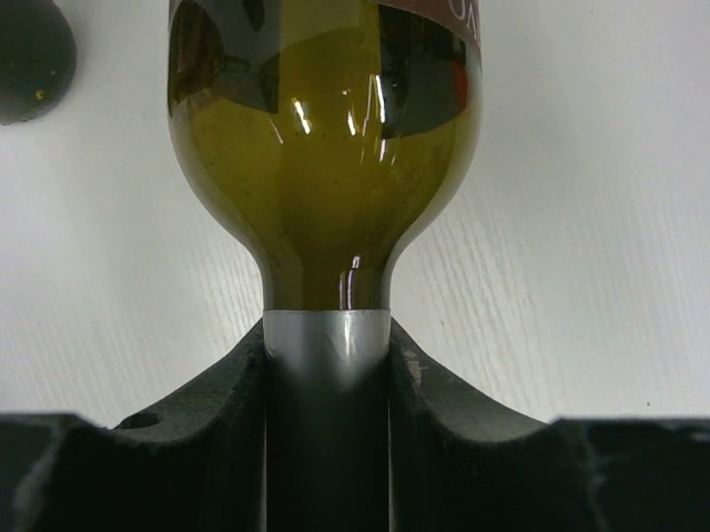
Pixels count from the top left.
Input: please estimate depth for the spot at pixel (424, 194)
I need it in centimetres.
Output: 9.9 cm
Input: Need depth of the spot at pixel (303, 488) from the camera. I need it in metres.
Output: 0.096 m
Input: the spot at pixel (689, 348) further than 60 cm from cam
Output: no
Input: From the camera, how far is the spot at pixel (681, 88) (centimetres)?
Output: 24.8 cm
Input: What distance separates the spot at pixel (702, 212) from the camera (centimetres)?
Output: 25.3 cm
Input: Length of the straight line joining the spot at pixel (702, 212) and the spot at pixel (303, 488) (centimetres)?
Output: 25.7 cm
